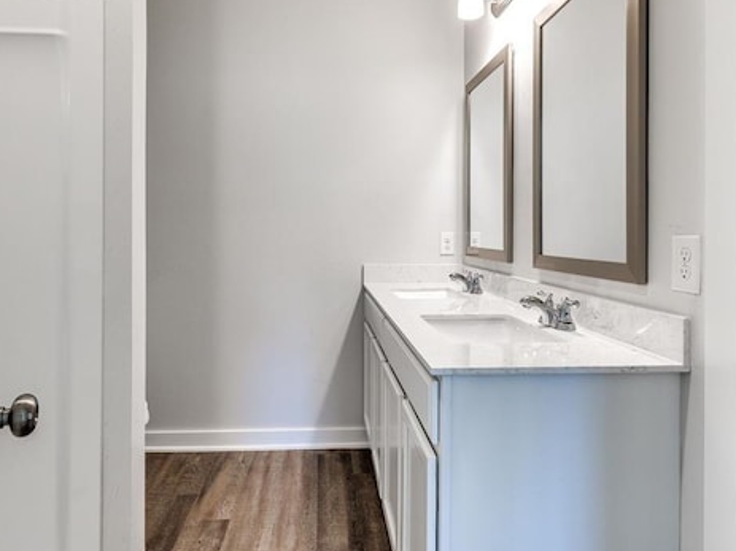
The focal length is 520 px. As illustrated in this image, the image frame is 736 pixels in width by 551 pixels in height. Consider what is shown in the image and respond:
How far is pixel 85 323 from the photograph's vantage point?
1.42 metres

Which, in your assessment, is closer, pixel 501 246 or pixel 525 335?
pixel 525 335

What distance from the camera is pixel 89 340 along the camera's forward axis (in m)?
1.43

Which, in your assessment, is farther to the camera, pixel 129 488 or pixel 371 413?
pixel 371 413

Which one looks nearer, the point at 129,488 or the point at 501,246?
the point at 129,488

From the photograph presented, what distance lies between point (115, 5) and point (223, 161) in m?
1.24

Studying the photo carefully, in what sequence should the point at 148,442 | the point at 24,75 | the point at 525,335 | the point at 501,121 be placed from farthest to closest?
the point at 148,442
the point at 501,121
the point at 525,335
the point at 24,75

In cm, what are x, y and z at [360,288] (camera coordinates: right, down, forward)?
(-4, 6, 273)

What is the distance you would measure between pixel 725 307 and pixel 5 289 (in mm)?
1680

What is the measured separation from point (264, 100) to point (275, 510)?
1897mm

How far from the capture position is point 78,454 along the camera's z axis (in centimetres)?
144

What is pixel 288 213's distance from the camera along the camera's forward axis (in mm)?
2664

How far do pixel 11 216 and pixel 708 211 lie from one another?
165 centimetres

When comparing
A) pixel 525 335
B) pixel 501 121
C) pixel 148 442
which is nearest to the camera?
pixel 525 335

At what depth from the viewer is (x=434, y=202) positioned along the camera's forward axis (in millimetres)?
2734

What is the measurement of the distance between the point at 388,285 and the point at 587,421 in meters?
1.57

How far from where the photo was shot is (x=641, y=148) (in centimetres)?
125

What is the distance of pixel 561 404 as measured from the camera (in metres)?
1.13

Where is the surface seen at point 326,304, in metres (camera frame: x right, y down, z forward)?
(-0.22, 0.14, 2.71)

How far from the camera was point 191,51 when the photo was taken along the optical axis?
2.55 metres

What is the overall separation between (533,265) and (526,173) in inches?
14.1

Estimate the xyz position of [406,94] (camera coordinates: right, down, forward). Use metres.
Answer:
(0.20, -0.95, 2.67)

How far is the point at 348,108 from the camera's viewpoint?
2649mm
